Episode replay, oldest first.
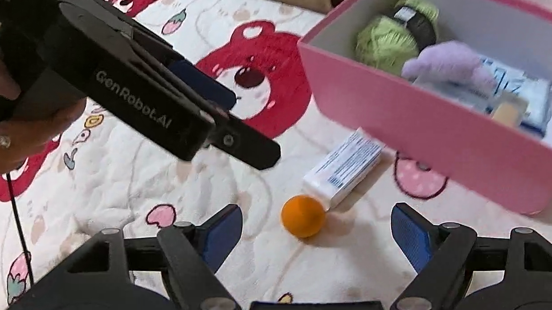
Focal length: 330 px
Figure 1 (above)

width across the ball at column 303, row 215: 4 cm.
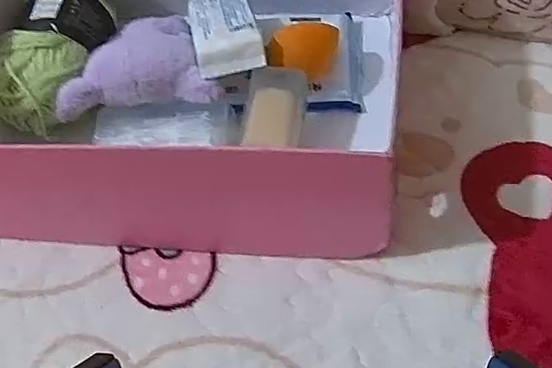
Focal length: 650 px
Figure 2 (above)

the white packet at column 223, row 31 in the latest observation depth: 38 cm.
